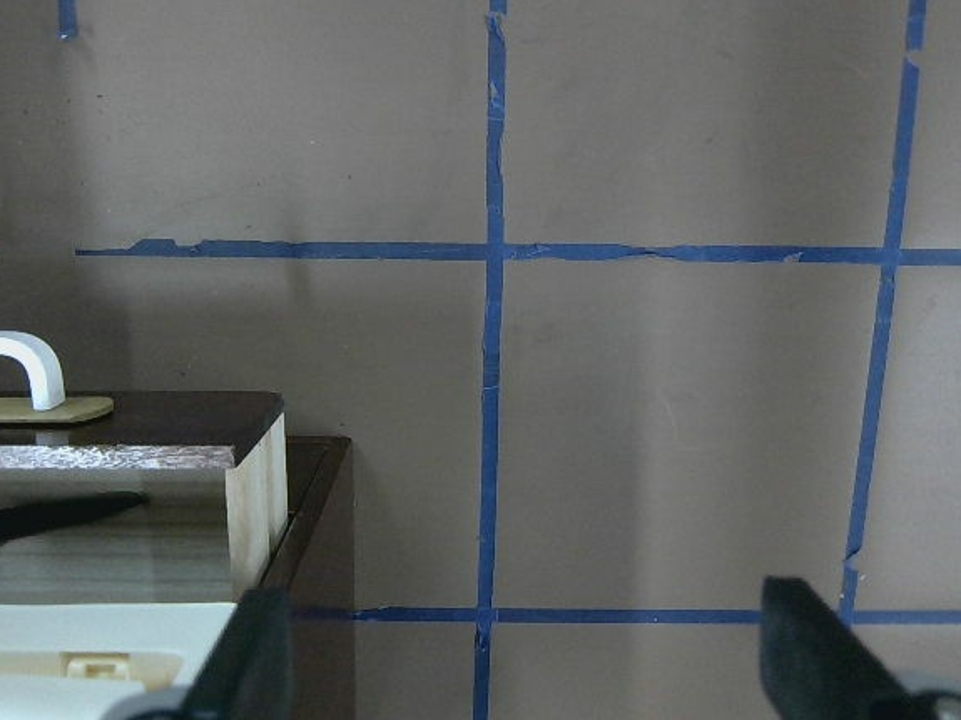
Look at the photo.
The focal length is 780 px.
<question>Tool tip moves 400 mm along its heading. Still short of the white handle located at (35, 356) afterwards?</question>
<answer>no</answer>
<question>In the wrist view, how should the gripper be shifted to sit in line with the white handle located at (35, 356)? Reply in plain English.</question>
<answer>Lining up the fingers on the white handle located at (35, 356) means moving them 206 mm to the left and 19 mm up.</answer>
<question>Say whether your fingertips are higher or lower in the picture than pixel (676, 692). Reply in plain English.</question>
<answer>The fingertips are higher in the picture.</answer>
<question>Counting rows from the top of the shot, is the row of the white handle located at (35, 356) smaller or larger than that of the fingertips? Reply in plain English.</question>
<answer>The row number is smaller for the white handle located at (35, 356).</answer>
